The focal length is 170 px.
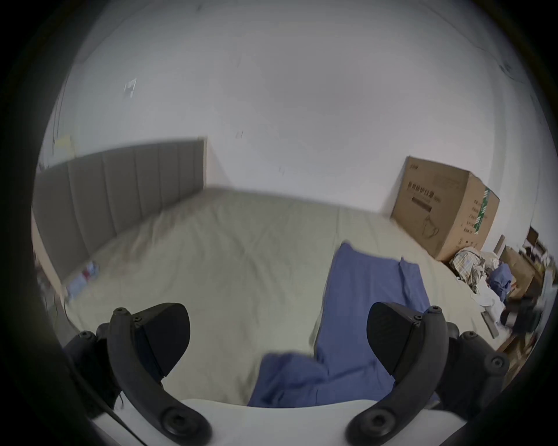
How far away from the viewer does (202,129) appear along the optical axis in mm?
1033

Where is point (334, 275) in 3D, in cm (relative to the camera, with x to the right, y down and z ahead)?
(17.1, 15.9, 47.4)

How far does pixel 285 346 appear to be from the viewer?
10.55 inches

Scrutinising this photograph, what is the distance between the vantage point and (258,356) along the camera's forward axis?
242 millimetres

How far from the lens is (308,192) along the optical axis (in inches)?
45.89

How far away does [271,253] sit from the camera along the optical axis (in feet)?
1.797

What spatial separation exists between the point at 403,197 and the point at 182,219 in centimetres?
141.8

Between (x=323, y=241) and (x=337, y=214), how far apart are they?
1.226 feet

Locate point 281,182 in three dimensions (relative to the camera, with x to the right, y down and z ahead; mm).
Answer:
(17, -296, 1155)

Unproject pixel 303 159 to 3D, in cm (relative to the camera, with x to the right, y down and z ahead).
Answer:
(16.7, -43.7, 107.0)

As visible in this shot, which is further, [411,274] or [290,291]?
[411,274]

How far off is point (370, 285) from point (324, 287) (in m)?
0.154

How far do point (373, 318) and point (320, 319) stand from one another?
0.313 metres

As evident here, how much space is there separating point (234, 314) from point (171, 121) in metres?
1.489

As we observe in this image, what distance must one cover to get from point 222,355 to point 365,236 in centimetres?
75.8

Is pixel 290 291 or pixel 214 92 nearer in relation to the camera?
pixel 290 291

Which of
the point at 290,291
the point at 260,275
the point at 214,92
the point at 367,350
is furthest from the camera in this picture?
the point at 214,92

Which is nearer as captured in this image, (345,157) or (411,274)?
(411,274)

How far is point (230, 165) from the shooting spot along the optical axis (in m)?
1.141

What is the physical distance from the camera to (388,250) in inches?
25.47

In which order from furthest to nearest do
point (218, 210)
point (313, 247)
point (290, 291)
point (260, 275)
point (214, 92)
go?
point (214, 92), point (218, 210), point (313, 247), point (260, 275), point (290, 291)

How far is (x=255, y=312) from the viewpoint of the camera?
0.335 m

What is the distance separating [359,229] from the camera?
31.99 inches
